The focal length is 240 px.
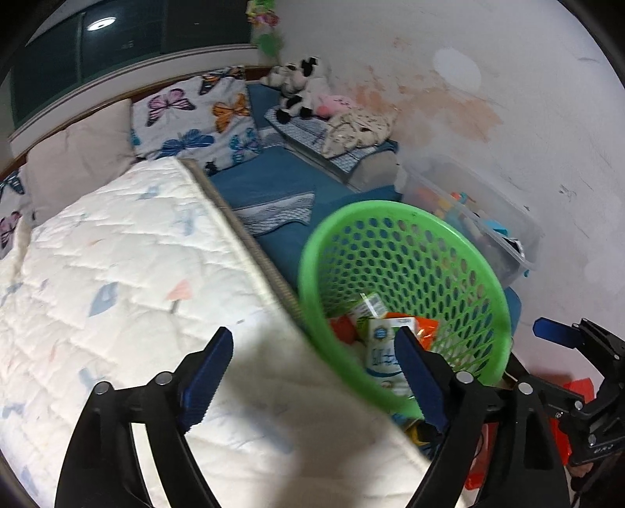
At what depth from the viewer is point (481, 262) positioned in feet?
0.901

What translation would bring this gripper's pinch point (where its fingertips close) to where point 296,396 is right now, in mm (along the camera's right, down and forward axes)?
(-10, 59, 24)

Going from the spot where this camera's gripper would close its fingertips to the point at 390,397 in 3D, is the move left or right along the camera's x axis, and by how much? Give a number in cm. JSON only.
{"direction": "right", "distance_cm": 6.0}

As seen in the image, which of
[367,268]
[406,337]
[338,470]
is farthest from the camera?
[367,268]

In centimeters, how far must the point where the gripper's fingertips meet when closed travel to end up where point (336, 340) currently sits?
5.6

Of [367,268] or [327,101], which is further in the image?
[327,101]

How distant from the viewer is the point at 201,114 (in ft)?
2.574

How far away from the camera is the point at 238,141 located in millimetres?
956

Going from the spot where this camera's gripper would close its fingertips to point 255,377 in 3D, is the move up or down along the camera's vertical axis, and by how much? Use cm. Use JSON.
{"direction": "down", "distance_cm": 4.7}

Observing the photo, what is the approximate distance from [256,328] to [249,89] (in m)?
1.219

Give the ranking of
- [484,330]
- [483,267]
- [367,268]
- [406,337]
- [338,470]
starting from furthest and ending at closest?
[367,268]
[483,267]
[484,330]
[338,470]
[406,337]

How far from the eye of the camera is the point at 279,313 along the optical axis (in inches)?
7.87

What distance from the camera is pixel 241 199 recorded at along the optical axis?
82.2 centimetres

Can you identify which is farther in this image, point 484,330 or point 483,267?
point 483,267

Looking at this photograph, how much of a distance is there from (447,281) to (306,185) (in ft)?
2.303

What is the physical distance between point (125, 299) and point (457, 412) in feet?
0.872

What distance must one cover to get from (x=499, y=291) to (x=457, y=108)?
0.710m

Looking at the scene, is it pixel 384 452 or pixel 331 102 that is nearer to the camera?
pixel 384 452

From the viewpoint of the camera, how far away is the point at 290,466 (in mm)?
121

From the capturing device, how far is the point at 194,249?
237 mm

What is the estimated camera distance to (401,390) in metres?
0.258

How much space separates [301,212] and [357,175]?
0.286 meters

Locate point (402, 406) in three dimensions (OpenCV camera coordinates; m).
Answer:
(0.069, 0.107, 0.151)

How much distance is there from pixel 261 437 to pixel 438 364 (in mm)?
128

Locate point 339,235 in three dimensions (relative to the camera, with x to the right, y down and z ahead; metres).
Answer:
(0.034, -0.037, 0.287)

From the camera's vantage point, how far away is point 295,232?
0.702 m

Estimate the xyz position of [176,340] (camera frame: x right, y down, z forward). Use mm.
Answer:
(-112, 62, 171)
